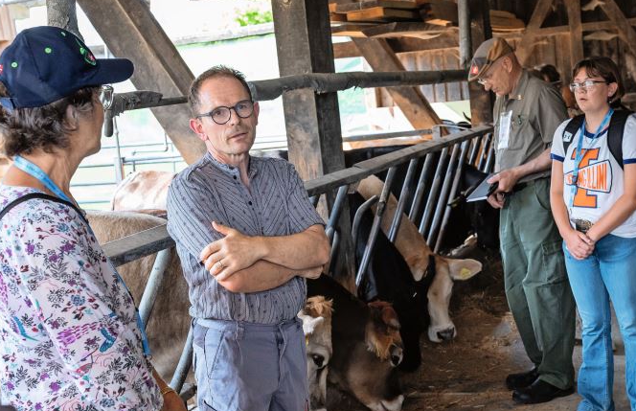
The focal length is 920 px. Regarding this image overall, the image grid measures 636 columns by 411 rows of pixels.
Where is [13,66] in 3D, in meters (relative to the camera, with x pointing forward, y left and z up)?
(1.95, 0.63, 0.29)

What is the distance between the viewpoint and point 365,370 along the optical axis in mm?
4448

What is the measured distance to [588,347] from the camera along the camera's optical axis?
421cm

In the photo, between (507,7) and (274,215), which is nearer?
(274,215)

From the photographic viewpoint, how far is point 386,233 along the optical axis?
6.13 m

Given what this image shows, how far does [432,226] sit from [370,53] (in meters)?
2.42

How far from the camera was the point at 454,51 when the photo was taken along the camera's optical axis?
14360mm

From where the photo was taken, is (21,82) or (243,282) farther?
(243,282)

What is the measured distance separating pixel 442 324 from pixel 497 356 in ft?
1.40

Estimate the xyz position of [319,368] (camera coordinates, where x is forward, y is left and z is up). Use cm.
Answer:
(411, -1, -73)

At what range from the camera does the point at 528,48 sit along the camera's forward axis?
44.7ft

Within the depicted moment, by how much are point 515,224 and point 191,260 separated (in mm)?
2555

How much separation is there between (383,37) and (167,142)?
6066 mm

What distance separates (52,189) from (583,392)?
3.06m

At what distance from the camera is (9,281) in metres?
1.77

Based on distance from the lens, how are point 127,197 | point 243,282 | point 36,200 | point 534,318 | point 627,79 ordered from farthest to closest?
point 627,79 → point 127,197 → point 534,318 → point 243,282 → point 36,200

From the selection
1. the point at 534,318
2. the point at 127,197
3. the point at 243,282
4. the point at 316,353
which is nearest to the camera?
the point at 243,282

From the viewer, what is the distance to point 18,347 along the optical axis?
5.93 ft

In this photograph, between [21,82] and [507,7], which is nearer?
[21,82]

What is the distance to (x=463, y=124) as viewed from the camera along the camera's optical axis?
8672 millimetres

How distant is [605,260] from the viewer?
13.3 feet

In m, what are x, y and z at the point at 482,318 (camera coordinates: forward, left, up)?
(6.46, -1.16, -0.80)

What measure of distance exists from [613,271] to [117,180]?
33.7ft
